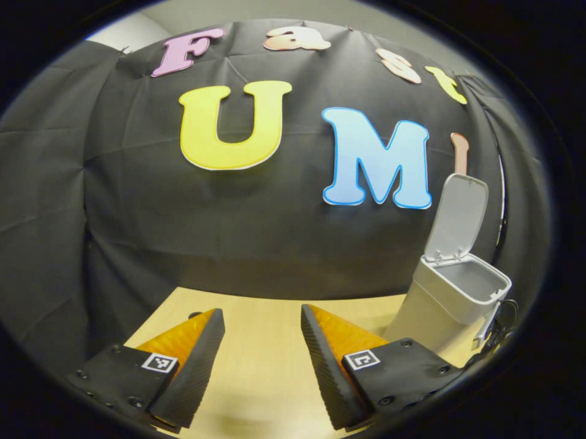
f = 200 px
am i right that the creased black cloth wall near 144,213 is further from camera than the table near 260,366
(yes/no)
Yes.
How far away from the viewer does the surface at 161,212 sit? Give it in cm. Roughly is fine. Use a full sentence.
The depth of the surface at 161,212 is 50 cm.
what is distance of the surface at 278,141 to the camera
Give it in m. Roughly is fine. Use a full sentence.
The surface at 278,141 appears at a camera distance of 0.48 m.
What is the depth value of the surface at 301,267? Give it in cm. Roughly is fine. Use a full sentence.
From the lens, the surface at 301,267 is about 58 cm away.
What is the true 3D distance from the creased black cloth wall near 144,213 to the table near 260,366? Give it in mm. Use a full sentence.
The real-world distance between the creased black cloth wall near 144,213 and the table near 260,366 is approximately 615 mm.
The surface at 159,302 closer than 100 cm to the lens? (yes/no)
Yes.
